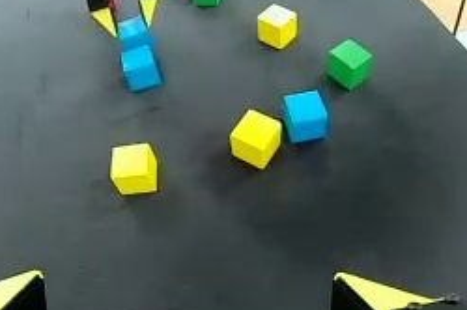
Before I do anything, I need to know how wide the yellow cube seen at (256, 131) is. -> About 0.037 metres across.
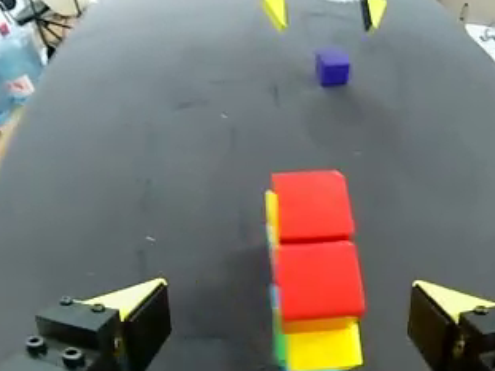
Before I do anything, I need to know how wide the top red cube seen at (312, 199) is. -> About 0.029 metres across.
